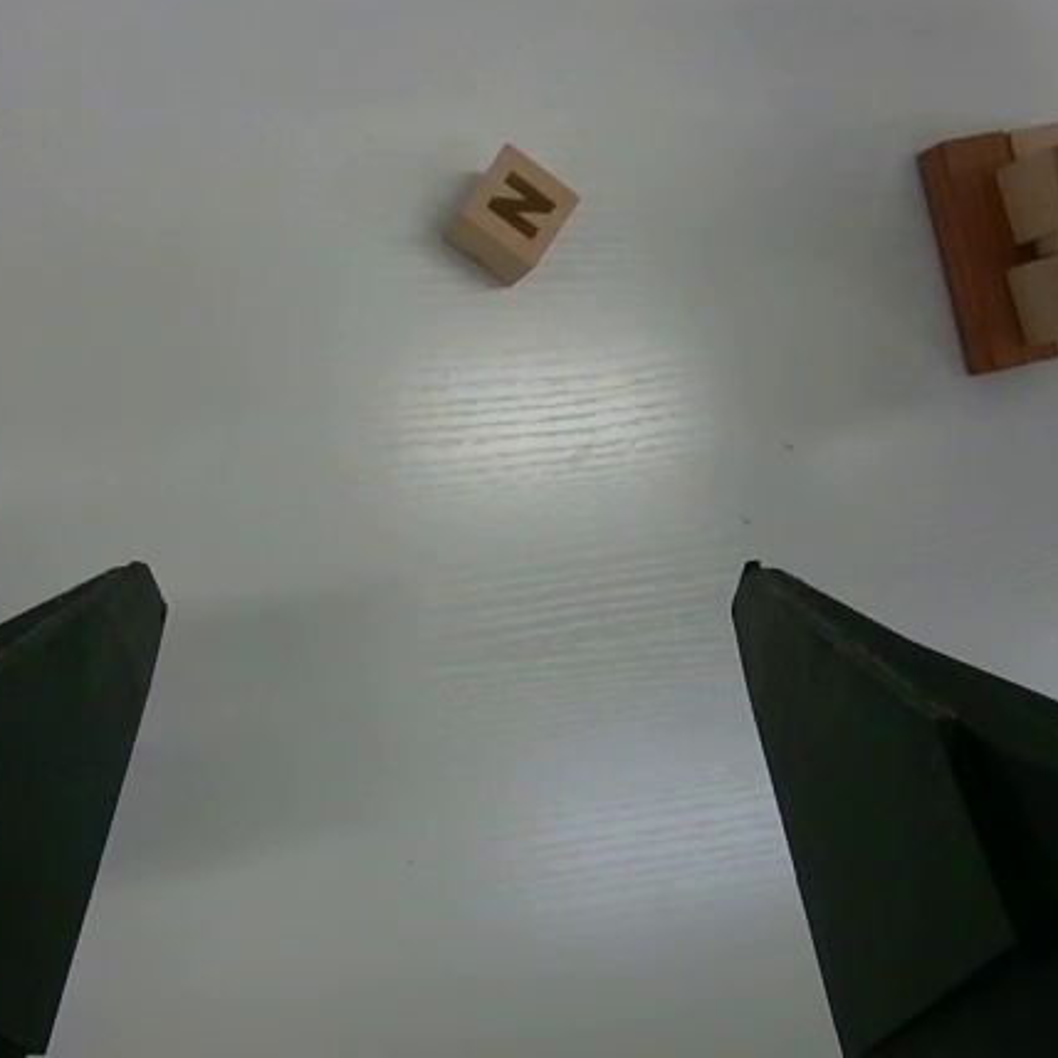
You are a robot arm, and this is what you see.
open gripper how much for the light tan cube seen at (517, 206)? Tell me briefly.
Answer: The light tan cube seen at (517, 206) is approximately 30 mm in width.
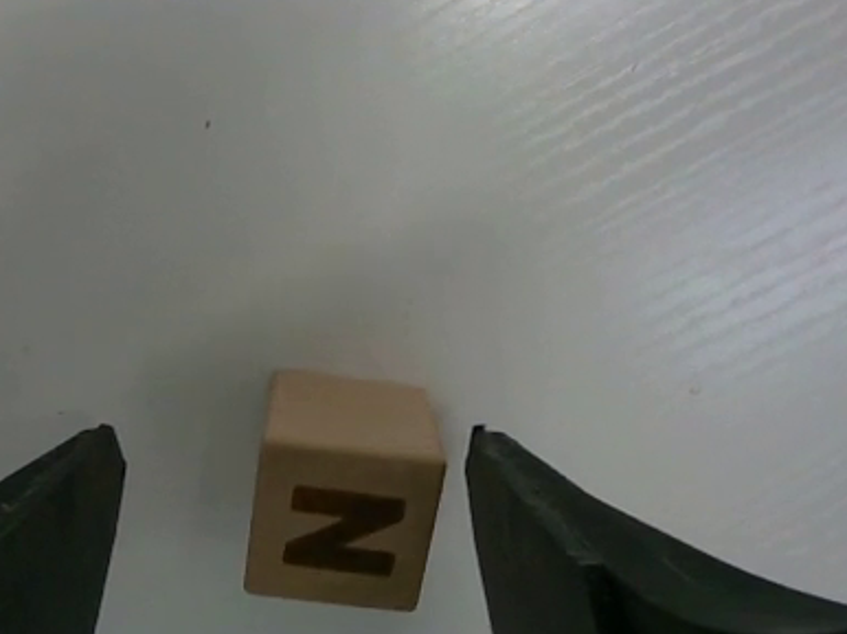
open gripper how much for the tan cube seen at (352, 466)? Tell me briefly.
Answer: The tan cube seen at (352, 466) is approximately 30 mm in width.
